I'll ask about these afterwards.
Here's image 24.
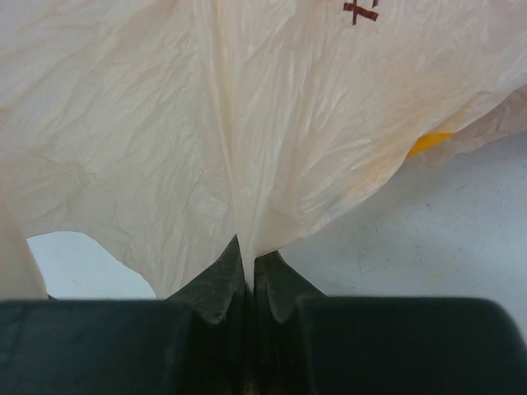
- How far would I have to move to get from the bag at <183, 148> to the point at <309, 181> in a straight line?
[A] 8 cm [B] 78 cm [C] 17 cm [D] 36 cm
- A
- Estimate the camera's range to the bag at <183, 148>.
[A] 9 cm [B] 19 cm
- B
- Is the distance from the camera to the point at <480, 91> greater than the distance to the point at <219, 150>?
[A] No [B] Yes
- A
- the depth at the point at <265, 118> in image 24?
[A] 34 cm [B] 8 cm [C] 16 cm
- C
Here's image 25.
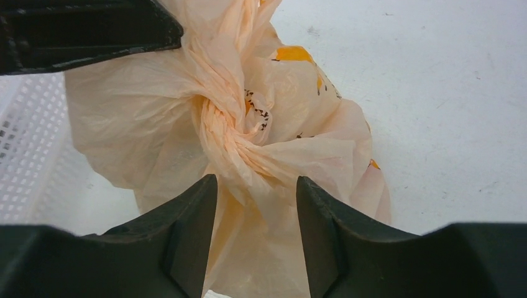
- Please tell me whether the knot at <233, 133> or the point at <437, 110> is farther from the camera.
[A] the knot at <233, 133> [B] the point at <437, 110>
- B
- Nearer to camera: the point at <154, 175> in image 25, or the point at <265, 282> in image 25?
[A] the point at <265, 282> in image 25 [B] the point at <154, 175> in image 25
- A
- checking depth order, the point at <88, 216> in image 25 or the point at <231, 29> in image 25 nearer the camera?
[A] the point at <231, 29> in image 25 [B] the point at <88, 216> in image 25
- A
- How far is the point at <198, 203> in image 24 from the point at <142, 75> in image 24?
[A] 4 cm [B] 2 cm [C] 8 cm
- C
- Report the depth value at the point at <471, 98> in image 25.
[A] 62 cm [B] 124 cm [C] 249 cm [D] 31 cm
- D
